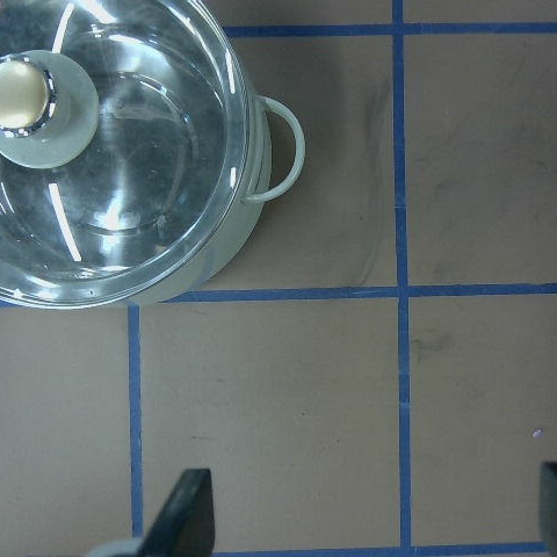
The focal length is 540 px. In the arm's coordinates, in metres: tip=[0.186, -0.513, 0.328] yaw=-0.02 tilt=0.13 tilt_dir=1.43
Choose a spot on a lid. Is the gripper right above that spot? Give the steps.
Lid: pixel (111, 113)
Where the gripper would land: (341, 357)
Gap right in the image: about -0.165 m
Gap up in the image: about 0.190 m
Image right, in the arm's axes = (cos(yaw), sin(yaw)) = (cos(-0.02), sin(-0.02)) = (1.000, -0.020)
Image up, in the arm's axes = (-sin(yaw), cos(yaw)) = (0.020, 1.000)
Move = gap right * image right + gap up * image up = -0.165 * (1.000, -0.020) + 0.190 * (0.020, 1.000) = (-0.161, 0.193) m
New position = tip + move = (0.186, -0.513) + (-0.161, 0.193) = (0.025, -0.320) m
Distance to move = sqrt((-0.161)^2 + 0.193^2) = 0.251 m
Lined up (within 0.02 m)? 0.251 >= 0.02, so no
